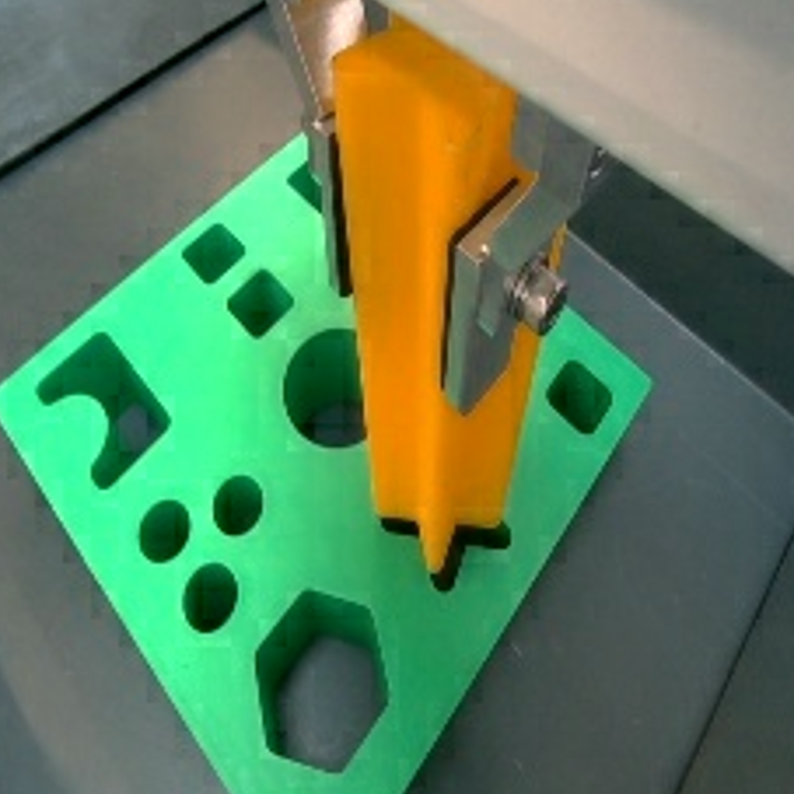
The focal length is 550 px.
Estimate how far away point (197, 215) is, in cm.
37.7
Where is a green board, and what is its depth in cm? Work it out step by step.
Pixel: (180, 435)
Edge pixels: (45, 350), (498, 635)
Span in pixels = sqrt((498 - 45)^2 + (635 - 350)^2) = 535 px
Actual span: about 23.6 cm
Depth = focal length * actual span / span in pixels = 550 * 23.6 / 535 = 24.3 cm
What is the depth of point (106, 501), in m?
0.236
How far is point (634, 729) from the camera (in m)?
0.252
